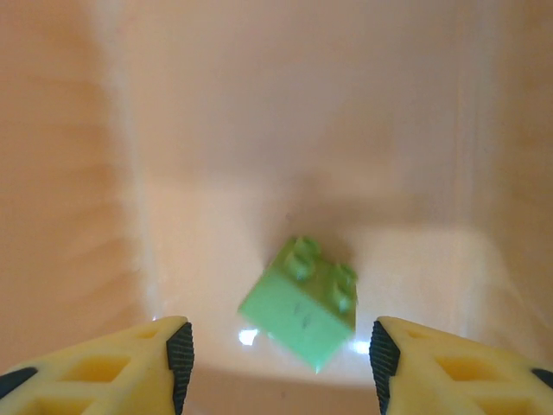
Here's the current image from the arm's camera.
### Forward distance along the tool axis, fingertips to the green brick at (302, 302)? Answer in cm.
0.7 cm

